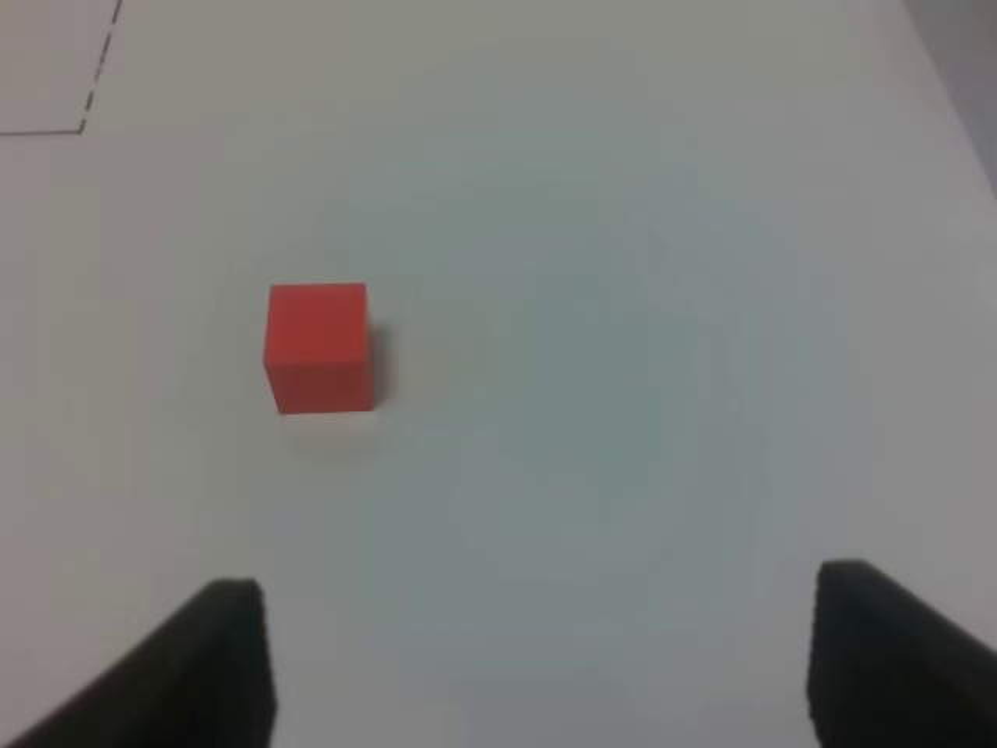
pixel of the red cube ... 317,348
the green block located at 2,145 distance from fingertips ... not in the image
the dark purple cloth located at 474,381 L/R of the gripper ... not found
